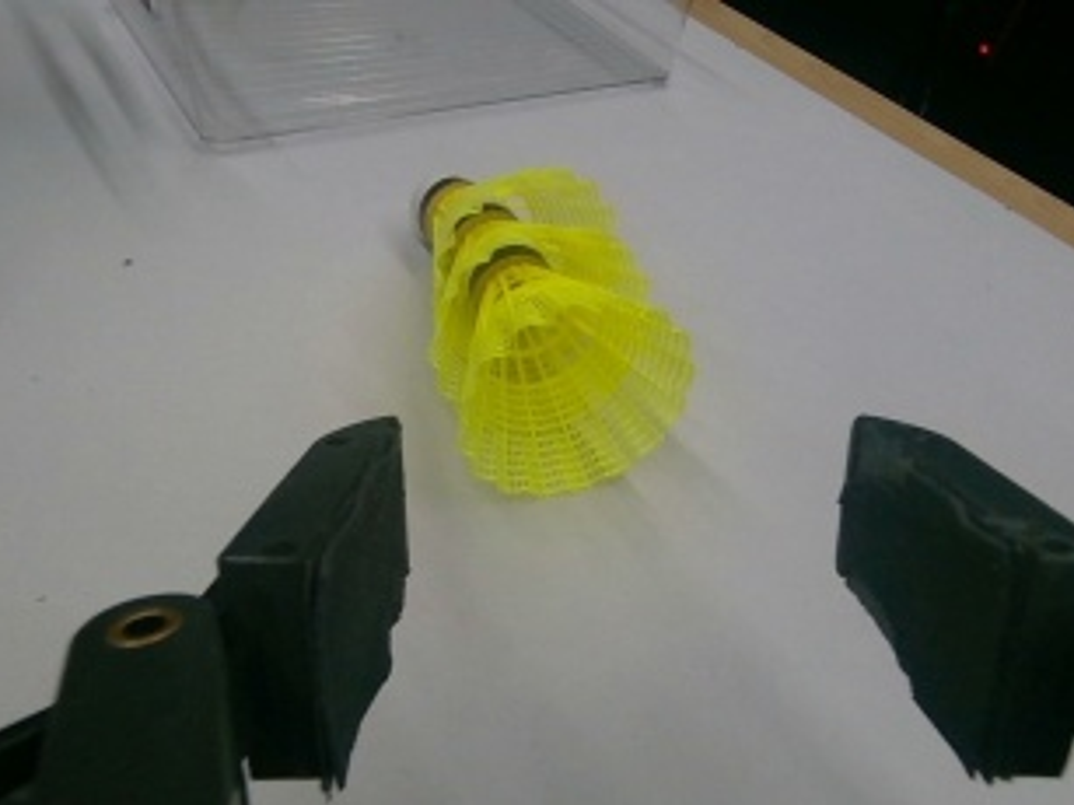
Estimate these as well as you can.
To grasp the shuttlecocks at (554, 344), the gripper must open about 6.8 centimetres.
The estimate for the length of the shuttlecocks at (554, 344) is 9.7 centimetres.
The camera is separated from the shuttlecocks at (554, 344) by 21.8 centimetres.
